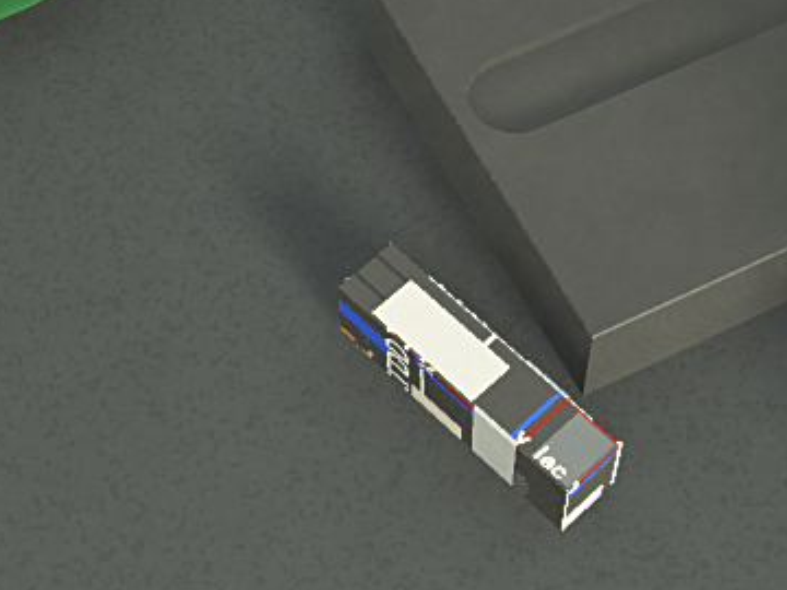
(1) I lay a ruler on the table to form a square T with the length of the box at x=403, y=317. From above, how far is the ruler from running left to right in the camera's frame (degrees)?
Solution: 42 degrees.
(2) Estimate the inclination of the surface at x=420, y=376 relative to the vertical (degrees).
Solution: 1 degree.
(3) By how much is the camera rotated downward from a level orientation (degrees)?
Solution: 59 degrees.
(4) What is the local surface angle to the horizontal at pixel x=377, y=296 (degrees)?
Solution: 0 degrees.
